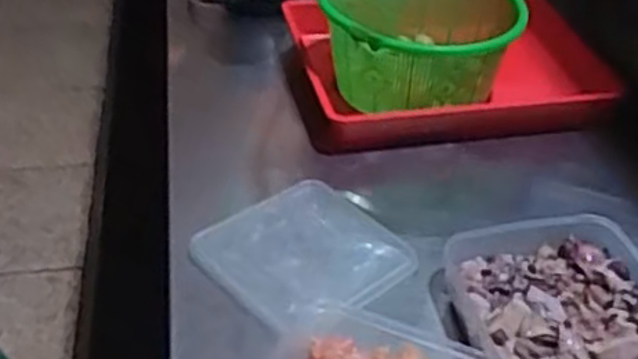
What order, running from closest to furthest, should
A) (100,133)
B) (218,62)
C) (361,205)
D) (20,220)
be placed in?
(361,205), (218,62), (20,220), (100,133)

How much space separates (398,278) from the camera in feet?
2.753

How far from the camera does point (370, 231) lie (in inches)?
34.29

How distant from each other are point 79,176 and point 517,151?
152.4 cm

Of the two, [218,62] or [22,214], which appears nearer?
[218,62]

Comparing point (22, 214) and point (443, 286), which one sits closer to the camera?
point (443, 286)

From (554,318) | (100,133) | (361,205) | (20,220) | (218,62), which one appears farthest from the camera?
(100,133)

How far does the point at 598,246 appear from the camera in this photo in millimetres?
823

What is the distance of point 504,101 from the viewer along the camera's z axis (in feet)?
3.461

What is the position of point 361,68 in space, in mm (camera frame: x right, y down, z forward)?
(51, -135, 1011)

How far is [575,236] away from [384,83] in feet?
1.114

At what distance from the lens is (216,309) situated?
797 mm

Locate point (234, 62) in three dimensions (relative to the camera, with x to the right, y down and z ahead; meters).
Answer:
(-0.117, -0.162, 1.168)

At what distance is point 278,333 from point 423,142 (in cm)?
35.4

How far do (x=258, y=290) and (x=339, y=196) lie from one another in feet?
0.530

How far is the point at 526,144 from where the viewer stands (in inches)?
39.84

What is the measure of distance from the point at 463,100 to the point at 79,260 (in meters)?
1.353

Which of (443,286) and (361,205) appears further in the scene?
(361,205)

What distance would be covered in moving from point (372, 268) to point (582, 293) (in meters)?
0.209

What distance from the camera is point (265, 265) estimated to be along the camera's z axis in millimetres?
841

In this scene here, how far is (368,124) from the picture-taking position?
100.7 centimetres

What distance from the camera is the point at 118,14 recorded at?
270.4 centimetres

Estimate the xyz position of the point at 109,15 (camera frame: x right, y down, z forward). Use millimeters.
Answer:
(-662, -521, 2706)
